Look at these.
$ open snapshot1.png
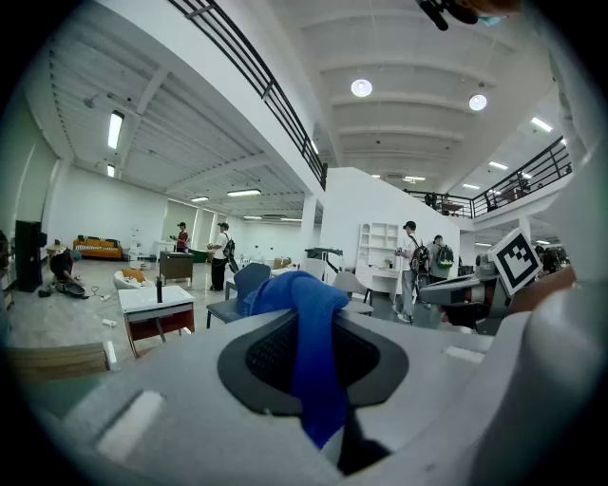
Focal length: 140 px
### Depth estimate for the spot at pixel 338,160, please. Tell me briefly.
5.51 m, roughly.

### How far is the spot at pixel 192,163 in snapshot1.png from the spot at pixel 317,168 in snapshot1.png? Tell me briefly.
Just about 3.23 m.

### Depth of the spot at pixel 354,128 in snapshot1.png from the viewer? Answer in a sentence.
That's 4.69 m.

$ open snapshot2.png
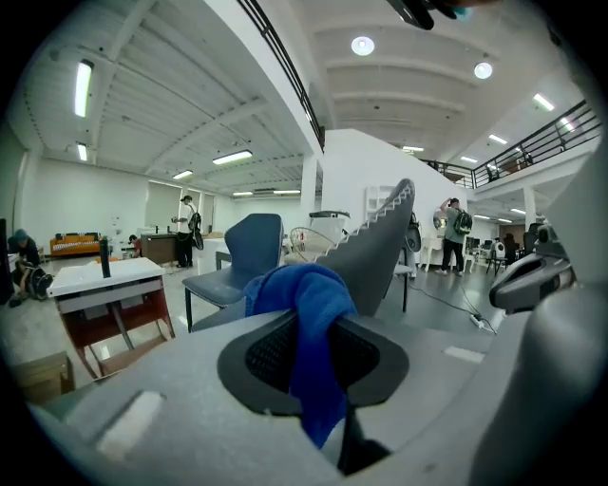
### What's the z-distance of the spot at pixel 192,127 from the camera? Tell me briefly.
1.86 m, roughly.

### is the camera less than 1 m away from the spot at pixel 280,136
no

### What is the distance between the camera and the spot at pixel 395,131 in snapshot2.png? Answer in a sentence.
I'd say 5.20 m.

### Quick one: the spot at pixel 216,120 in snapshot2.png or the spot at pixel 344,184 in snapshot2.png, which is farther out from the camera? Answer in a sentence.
That would be the spot at pixel 344,184 in snapshot2.png.

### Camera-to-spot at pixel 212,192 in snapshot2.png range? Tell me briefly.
4.71 m or so.

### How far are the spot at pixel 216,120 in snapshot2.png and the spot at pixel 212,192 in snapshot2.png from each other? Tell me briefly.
Roughly 3.58 m.

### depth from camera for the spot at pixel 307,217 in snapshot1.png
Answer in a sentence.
The spot at pixel 307,217 in snapshot1.png sits about 3.33 m away.

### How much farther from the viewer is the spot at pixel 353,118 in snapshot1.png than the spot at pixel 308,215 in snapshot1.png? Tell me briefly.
0.93 m more distance.

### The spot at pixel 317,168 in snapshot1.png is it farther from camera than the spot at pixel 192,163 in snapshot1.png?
yes

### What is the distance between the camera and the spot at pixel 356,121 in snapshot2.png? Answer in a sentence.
I'd say 5.13 m.

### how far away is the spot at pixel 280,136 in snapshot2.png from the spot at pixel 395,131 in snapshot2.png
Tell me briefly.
6.34 m or so.

